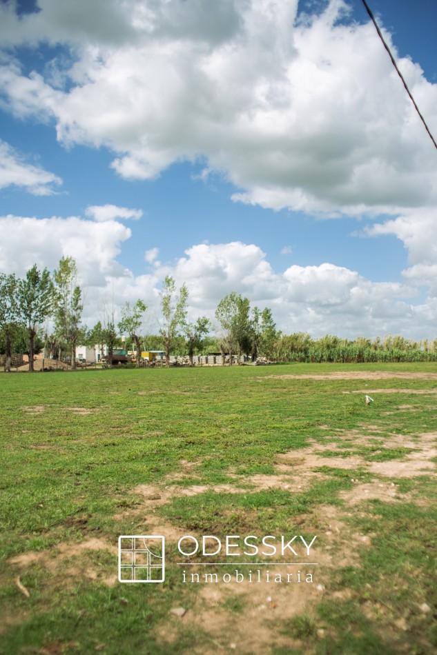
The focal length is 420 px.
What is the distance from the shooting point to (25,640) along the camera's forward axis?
2.64 m

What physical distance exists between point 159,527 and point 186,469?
7.14ft

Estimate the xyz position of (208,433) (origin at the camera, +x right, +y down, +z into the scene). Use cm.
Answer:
(-22, 237, 940)

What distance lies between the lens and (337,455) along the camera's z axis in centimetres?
729

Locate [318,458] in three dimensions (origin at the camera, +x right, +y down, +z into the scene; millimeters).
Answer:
(1684, 2212, 7062)

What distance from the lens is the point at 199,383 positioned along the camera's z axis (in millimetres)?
26859

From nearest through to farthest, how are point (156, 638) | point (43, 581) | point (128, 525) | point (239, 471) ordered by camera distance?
1. point (156, 638)
2. point (43, 581)
3. point (128, 525)
4. point (239, 471)

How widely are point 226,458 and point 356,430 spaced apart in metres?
4.02

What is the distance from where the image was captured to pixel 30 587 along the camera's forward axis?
3234 mm

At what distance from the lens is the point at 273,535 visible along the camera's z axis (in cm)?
411

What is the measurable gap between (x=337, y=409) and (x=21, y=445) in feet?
29.9

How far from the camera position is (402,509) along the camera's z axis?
185 inches

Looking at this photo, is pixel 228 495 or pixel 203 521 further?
pixel 228 495

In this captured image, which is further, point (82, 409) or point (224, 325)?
point (224, 325)

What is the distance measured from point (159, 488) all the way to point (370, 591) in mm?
3115

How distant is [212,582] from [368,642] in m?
1.23

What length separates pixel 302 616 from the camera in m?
2.88

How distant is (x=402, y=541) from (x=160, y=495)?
2804 mm

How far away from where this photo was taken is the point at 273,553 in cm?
377

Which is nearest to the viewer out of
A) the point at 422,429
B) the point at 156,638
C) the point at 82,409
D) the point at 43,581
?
the point at 156,638

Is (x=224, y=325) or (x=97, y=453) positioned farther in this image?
(x=224, y=325)

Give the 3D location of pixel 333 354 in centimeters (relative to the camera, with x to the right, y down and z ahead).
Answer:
(2195, 506, 7994)

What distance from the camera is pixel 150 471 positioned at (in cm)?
630
